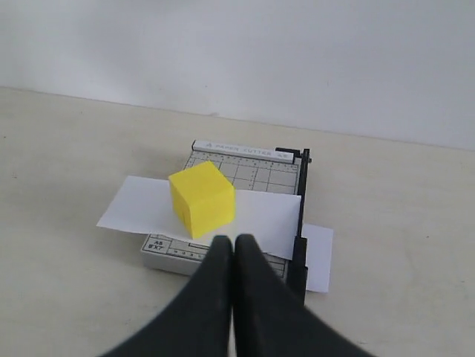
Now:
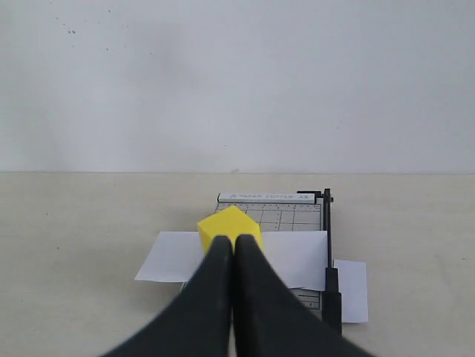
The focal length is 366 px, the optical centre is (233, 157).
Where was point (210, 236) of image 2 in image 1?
[181, 194]
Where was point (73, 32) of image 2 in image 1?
out of view
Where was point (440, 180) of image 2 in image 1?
[419, 151]
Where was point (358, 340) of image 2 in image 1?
[317, 308]
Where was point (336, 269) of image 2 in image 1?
[305, 239]
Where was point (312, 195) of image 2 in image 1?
[291, 154]
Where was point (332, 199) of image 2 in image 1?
[310, 160]
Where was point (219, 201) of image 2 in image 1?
[193, 149]
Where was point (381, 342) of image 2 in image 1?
[338, 313]
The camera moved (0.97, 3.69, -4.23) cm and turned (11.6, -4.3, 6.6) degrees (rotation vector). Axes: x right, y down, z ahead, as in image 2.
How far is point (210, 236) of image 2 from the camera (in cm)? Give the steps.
Same point in image 1: (181, 194)
Lens distortion: small
Without the rotation = (181, 194) rotated by (-11.6, 4.3, -6.6) degrees = (216, 275)
Shift in y = 275 - 236 = 39 px
Pixels from centre = 275 - 157 = 118 px
Depth = (focal length · move down - pixels from centre · move ahead) / shift = (366 · 3.69 - 118 · (-4.23)) / 39 = (1350.54 - (-499.14)) / 39 = 1849.68 / 39 = 47.4 cm
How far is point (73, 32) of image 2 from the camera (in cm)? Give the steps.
Same point in image 1: out of view, so can't triangulate
Depth by eye ≈ 71.7 cm
